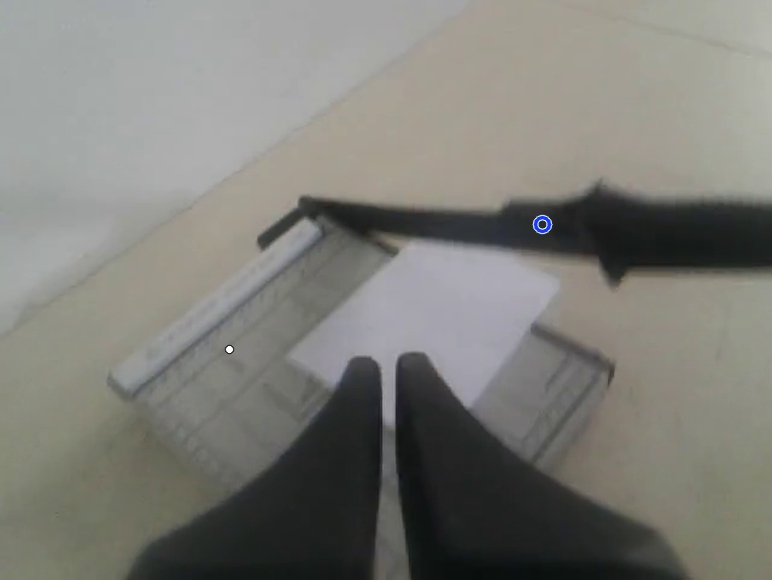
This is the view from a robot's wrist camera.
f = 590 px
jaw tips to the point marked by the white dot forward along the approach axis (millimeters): 215
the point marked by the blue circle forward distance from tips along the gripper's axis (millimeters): 153
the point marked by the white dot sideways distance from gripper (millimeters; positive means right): -94
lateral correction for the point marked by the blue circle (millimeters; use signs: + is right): +69
